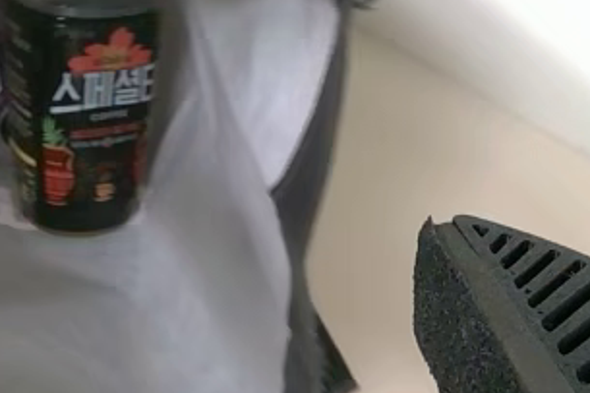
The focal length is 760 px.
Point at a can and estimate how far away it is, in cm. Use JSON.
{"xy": [82, 28], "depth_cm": 32.5}
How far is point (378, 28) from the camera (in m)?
0.475
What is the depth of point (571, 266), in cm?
9.6
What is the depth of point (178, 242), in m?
0.388
